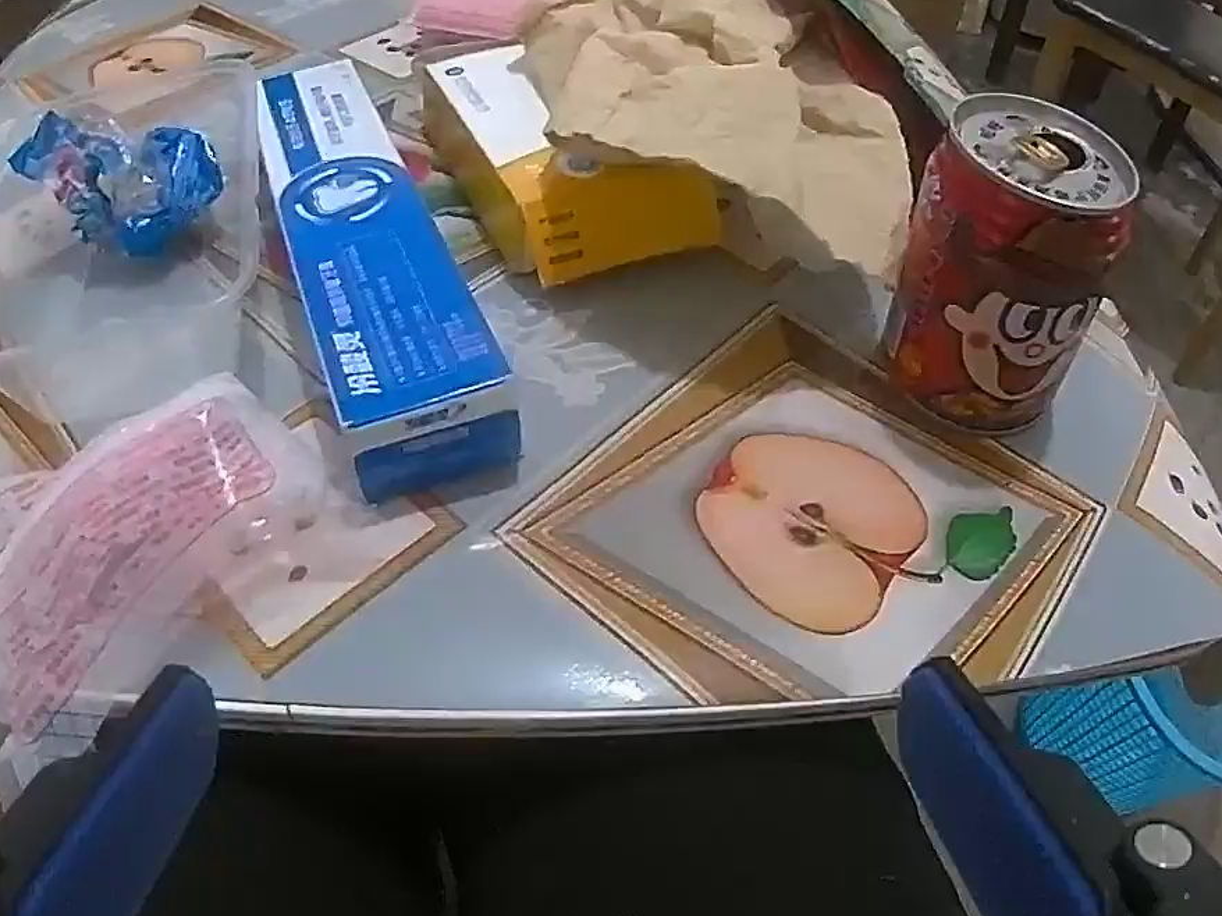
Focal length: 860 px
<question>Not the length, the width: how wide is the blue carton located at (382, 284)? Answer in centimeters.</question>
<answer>Approximately 5 centimeters.</answer>
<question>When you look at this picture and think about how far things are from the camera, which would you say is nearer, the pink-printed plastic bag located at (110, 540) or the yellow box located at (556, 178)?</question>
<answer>Going with the pink-printed plastic bag.</answer>
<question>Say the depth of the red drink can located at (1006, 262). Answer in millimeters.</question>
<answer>Around 204 millimeters.</answer>
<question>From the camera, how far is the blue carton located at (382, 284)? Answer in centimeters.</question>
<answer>Looks like 24 centimeters.</answer>
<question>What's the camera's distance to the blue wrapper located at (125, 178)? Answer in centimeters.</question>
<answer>Its depth is about 27 centimeters.</answer>
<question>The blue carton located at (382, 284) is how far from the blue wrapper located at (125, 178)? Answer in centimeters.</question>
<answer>I get 12 centimeters.</answer>
